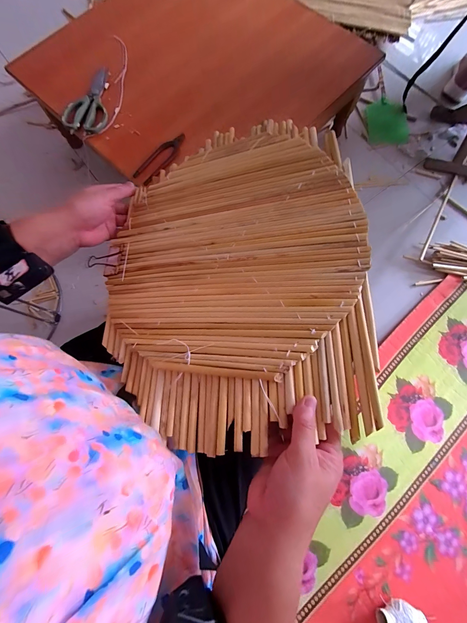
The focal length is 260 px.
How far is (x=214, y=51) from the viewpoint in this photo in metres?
0.676

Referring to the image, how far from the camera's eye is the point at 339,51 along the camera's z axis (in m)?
0.663

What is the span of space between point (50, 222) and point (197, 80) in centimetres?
57.9

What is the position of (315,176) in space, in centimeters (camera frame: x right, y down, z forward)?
(9.8, -16.2, 31.7)

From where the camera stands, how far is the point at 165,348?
314mm

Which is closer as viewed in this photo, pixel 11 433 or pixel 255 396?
pixel 11 433

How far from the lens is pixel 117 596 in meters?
0.163

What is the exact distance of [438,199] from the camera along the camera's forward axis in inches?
31.91

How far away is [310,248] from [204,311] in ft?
0.465

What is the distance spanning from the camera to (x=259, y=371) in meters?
0.272

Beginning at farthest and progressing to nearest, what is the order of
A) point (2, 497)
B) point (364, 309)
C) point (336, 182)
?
point (336, 182), point (364, 309), point (2, 497)

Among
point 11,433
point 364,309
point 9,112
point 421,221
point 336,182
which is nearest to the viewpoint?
point 11,433

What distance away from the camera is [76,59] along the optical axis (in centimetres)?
73.2

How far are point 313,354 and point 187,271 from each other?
7.34 inches

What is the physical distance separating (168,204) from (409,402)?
0.703 meters

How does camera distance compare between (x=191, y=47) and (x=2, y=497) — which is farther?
(x=191, y=47)

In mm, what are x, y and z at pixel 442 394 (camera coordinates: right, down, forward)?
(530, 210, 671)

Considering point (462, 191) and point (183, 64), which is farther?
point (462, 191)

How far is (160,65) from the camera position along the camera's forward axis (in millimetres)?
674

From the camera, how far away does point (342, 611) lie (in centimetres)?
56.9

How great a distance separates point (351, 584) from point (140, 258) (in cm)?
80.8

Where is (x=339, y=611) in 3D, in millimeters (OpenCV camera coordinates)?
(227, 646, 568)

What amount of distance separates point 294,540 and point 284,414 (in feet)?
0.310
